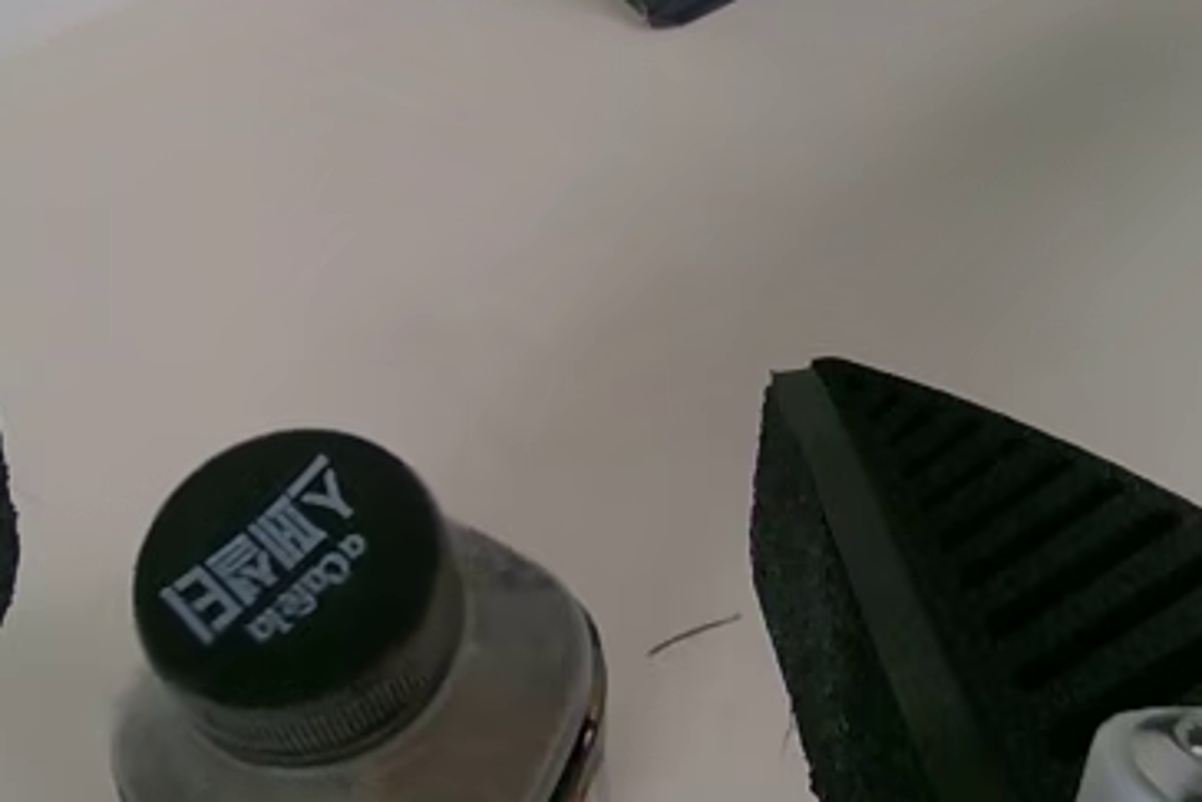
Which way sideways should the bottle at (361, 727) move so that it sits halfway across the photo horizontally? right
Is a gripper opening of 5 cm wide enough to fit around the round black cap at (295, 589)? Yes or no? Yes.
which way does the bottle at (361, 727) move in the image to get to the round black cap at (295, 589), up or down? up
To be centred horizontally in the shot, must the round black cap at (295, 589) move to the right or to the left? right
